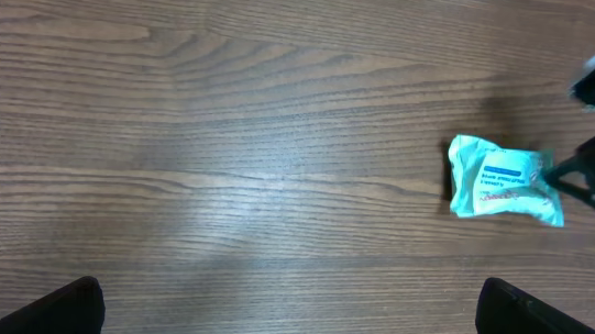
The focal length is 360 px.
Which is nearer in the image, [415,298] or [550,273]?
[415,298]

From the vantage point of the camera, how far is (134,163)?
27.9 cm

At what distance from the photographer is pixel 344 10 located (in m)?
0.351

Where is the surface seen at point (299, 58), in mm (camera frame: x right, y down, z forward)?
(2, -100, 330)

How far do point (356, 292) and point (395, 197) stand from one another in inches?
3.72

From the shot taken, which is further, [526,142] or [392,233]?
[526,142]

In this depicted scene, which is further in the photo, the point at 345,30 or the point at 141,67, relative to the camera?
the point at 345,30

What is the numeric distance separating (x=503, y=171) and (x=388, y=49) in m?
0.163

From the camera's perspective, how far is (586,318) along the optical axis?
0.382 metres

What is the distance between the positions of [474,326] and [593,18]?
1.726 ft

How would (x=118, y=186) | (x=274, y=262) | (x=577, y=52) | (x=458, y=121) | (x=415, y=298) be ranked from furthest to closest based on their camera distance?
(x=577, y=52) > (x=458, y=121) > (x=415, y=298) > (x=274, y=262) > (x=118, y=186)

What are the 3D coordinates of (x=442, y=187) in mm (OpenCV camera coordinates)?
(142, 20, 355)

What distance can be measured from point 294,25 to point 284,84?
0.058m

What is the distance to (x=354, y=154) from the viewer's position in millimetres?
333

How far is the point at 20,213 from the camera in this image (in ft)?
0.829

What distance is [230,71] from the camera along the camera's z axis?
1.019ft

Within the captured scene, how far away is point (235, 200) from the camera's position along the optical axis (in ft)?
0.974

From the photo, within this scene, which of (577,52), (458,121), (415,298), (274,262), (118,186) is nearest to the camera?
(118,186)

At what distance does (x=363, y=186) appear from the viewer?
0.331m

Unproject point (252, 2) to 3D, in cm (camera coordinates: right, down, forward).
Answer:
(-4.1, -15.0, 32.5)

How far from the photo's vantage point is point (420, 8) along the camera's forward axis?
0.377 meters

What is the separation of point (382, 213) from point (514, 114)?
0.638 ft

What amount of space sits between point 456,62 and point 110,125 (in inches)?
13.41
